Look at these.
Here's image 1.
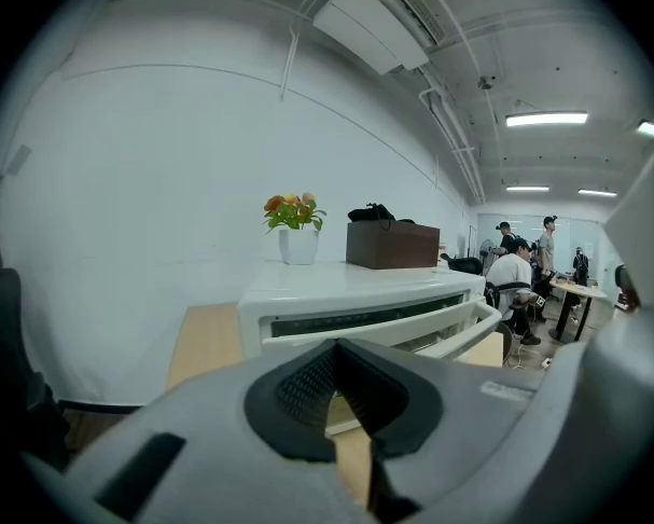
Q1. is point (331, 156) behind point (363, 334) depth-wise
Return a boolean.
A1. true

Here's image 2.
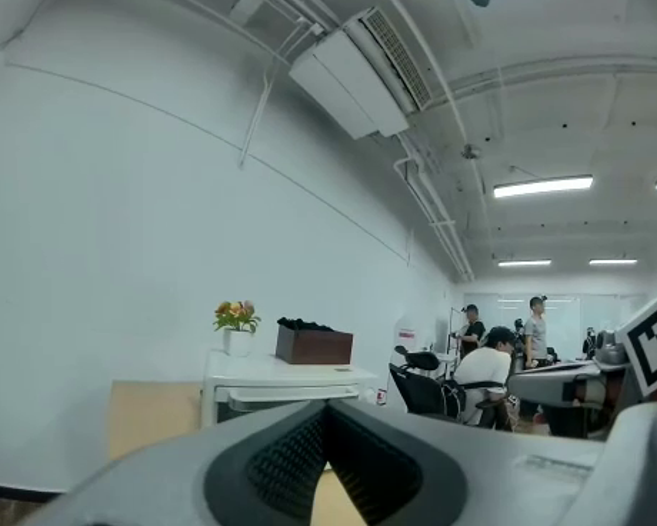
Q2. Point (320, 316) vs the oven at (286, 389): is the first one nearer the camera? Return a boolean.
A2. false

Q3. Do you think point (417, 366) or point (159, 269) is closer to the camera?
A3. point (159, 269)

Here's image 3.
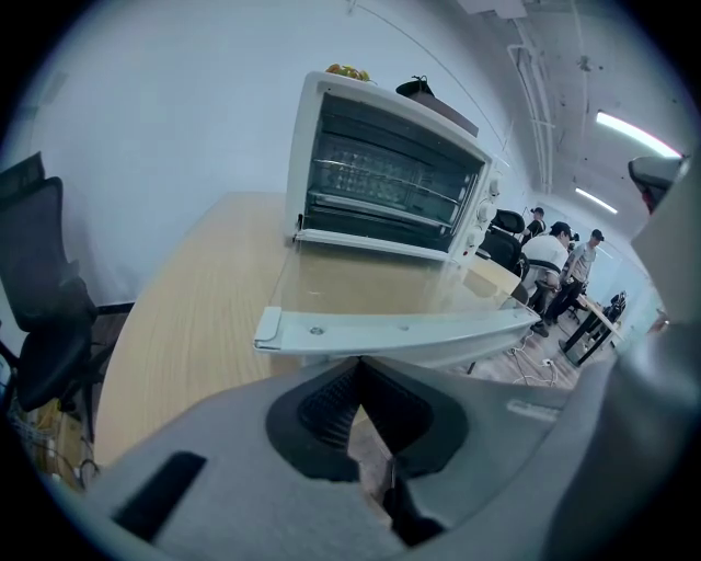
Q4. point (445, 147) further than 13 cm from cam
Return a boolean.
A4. true

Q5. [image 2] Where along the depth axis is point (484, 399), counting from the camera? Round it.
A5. 111 cm

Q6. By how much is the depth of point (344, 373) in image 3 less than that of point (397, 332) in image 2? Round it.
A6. 258 cm

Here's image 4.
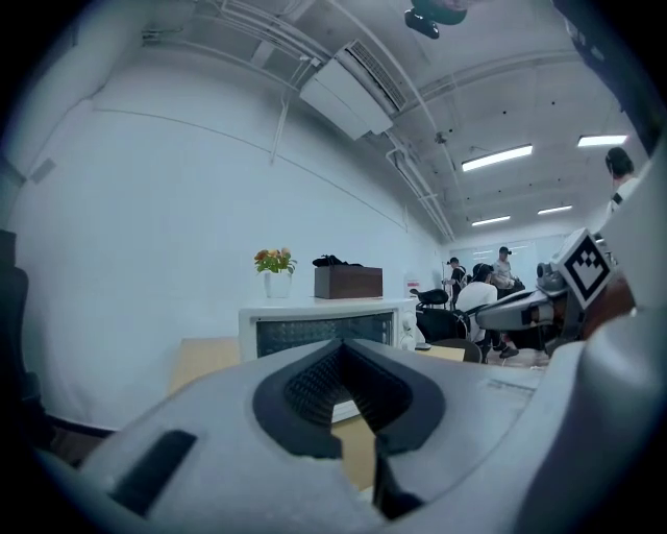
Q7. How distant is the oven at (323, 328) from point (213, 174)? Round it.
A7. 119 cm

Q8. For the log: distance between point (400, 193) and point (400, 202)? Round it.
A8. 28 cm

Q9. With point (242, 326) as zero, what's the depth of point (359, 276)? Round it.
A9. 25 cm

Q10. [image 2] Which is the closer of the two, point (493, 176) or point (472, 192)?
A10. point (493, 176)

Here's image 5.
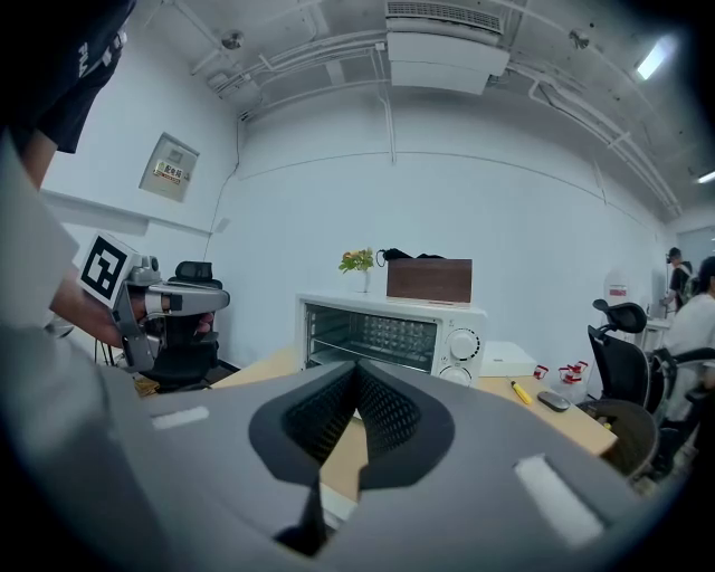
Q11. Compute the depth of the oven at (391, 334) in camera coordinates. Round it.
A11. 56 cm

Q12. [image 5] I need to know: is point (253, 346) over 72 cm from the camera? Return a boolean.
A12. true

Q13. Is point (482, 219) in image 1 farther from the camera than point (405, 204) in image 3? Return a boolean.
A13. true

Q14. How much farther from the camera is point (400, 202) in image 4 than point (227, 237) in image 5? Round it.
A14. 140 cm

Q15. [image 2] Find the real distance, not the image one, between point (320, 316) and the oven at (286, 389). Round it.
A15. 130 cm

